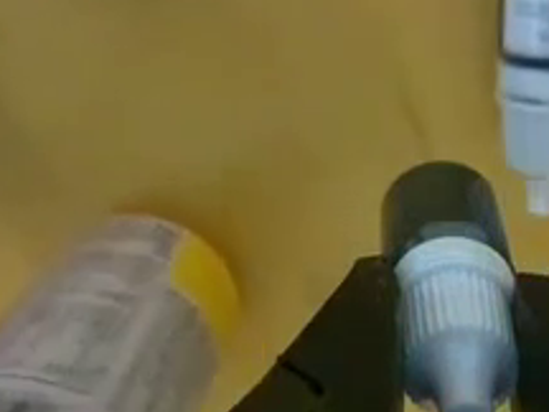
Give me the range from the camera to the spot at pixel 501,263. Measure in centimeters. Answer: 10.4
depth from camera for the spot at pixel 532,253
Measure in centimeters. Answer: 14.7
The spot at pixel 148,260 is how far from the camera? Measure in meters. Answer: 0.136
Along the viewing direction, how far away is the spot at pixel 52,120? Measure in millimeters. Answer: 151
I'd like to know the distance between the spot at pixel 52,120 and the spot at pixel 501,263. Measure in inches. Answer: 3.4
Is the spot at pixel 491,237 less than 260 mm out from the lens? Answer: yep
